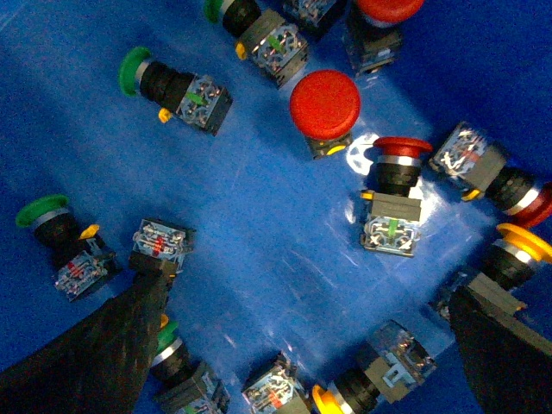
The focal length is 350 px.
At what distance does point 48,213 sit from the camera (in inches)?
9.59

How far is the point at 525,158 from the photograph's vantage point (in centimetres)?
20.9

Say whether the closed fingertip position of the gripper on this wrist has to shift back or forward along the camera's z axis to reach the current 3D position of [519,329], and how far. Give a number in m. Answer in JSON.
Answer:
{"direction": "back", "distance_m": 0.023}

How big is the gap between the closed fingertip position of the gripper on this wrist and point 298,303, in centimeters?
15.8

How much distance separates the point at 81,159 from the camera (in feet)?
0.91

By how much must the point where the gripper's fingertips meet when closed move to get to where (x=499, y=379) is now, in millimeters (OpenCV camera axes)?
(45, 19, -20)

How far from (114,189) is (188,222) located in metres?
0.07

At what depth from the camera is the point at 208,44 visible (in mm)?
266

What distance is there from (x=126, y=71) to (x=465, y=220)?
25.7 centimetres

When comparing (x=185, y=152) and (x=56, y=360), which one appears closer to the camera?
(x=56, y=360)

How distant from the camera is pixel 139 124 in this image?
270 mm

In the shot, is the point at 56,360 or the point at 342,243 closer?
the point at 56,360

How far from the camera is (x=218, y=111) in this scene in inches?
9.57

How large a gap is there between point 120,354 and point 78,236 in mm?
209

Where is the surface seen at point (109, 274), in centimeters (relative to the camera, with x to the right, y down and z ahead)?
(-12.2, 4.6, 25.1)

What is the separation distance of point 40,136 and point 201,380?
9.20 inches

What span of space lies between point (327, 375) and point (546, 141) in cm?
20.3

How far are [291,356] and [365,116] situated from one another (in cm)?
18.4

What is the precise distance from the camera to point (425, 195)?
0.24 meters

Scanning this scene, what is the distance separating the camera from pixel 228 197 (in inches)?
10.24

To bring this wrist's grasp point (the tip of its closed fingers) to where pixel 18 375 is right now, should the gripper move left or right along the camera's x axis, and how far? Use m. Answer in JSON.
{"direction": "left", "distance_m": 0.057}

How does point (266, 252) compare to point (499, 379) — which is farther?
point (266, 252)

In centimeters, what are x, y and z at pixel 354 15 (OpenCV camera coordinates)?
(4.9, -12.1, 21.1)

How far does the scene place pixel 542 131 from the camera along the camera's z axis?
18.6 cm

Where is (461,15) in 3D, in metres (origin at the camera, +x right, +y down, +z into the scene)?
(0.097, -0.103, 0.178)
